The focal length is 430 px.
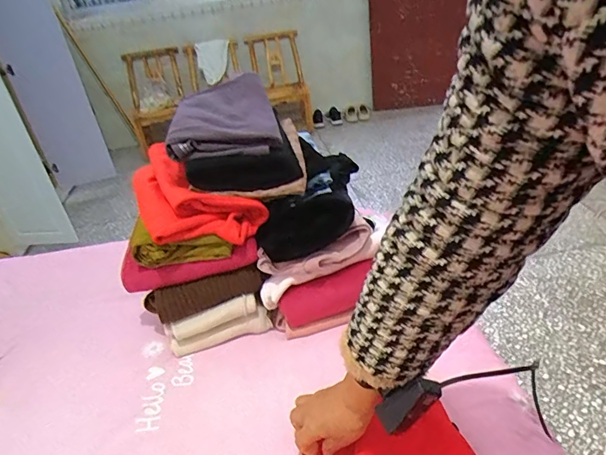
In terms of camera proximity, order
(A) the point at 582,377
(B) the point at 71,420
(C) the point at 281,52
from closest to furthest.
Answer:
(B) the point at 71,420, (A) the point at 582,377, (C) the point at 281,52

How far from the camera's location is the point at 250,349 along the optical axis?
752 millimetres

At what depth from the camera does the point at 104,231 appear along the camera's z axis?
2.150m

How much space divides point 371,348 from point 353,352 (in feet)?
0.095

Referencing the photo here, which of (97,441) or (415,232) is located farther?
(97,441)

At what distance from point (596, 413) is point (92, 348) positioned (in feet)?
4.017

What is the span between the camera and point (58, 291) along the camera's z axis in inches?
36.06

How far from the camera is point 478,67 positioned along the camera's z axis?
250 mm

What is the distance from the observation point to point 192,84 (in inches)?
107.10

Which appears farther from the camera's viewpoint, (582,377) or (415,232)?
(582,377)

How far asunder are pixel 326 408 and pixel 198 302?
0.320 metres

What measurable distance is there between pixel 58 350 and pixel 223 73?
229.1 cm

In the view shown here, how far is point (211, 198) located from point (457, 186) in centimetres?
47.8

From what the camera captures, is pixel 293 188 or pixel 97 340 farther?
pixel 97 340

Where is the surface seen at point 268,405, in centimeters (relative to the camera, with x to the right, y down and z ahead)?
(-5.2, 27.3, 65.3)

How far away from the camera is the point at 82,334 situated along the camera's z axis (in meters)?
0.823

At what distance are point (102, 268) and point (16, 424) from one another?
366 millimetres

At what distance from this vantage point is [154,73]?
248.2 cm

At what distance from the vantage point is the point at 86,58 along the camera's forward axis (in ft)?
7.622

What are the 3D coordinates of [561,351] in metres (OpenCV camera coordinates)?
(0.776, 0.371, 1.281)

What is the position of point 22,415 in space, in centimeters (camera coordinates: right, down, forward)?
(-44.9, 30.1, 68.3)

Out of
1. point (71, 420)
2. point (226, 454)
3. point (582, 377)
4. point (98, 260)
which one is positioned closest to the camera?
point (226, 454)

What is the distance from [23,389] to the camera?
723 mm
